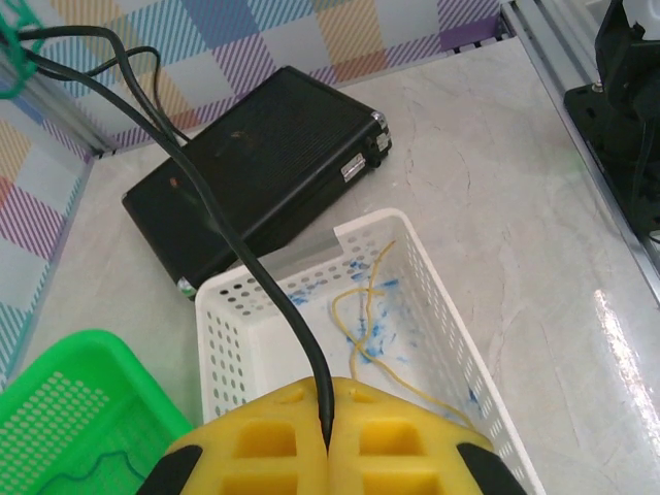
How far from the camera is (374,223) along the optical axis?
36.3cm

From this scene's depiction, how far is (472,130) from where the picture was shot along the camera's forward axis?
48.7 cm

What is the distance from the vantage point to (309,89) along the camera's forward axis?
51.7 cm

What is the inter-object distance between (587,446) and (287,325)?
0.908 ft

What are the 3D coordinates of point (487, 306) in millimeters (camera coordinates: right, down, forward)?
(152, 54, 376)

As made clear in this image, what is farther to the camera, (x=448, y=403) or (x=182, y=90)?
(x=182, y=90)

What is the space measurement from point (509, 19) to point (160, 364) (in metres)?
0.652

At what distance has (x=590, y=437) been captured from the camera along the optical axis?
11.92 inches

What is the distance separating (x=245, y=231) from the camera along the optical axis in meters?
0.429

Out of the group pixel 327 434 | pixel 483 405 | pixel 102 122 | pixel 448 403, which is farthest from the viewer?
pixel 102 122

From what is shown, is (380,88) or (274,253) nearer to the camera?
(274,253)

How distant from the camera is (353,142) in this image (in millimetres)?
448

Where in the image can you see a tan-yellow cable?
[363, 299]

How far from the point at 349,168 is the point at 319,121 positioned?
0.072 meters

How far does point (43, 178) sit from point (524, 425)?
74.7 cm

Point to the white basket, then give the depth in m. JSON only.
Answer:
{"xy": [258, 320], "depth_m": 0.436}

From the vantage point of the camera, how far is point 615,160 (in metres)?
0.393

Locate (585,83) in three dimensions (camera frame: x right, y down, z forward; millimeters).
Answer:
(308, -195, 472)

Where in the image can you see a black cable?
[211, 211]

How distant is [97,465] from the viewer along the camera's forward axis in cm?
40.9
